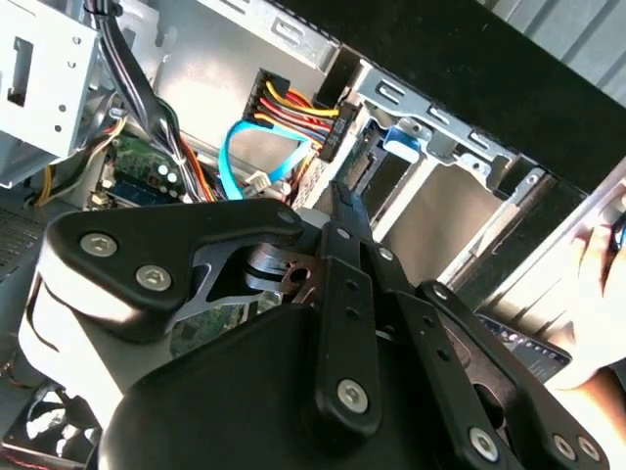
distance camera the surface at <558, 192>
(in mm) Roughly 173 mm
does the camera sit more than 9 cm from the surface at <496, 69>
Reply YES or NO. YES
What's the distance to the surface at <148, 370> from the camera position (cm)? Roughly 6.7 cm
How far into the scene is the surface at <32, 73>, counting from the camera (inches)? Roughly 6.3 in
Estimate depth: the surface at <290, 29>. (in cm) Roughly 14.5 cm
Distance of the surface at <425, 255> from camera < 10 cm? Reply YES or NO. NO
